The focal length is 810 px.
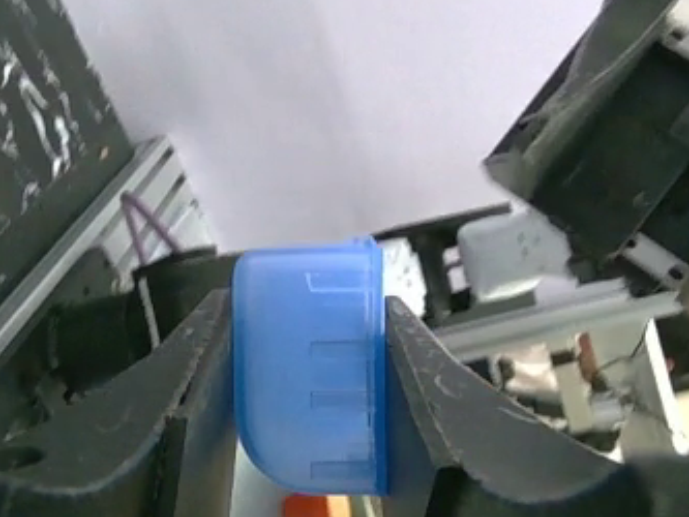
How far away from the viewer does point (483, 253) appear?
598 millimetres

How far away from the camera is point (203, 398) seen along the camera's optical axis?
0.317 feet

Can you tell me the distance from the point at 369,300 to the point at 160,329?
13.58 inches

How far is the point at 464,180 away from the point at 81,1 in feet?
1.30

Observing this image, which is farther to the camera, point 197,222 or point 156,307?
point 197,222

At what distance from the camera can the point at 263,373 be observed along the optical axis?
0.401 feet

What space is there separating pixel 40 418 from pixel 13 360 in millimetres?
39

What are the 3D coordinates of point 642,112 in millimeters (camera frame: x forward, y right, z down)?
(307, 113, -56)

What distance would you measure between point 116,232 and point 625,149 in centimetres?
43.7

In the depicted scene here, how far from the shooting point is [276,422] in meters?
0.12

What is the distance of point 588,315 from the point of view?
771 mm

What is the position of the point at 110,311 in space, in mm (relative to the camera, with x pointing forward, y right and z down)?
(483, -141, 32)

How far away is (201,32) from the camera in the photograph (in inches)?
28.42

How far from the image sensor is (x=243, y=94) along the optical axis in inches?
29.63

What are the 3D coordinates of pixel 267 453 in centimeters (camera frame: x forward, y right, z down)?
(12.3, -1.2, 2.9)

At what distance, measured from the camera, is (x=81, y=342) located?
48.1 centimetres

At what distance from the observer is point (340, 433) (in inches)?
4.80

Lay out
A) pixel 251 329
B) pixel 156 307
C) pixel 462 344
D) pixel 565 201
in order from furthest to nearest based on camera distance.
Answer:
pixel 462 344 > pixel 156 307 > pixel 565 201 > pixel 251 329

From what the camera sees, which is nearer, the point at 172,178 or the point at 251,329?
the point at 251,329

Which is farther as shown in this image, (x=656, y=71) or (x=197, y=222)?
(x=197, y=222)

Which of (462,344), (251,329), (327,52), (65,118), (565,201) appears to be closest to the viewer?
(251,329)
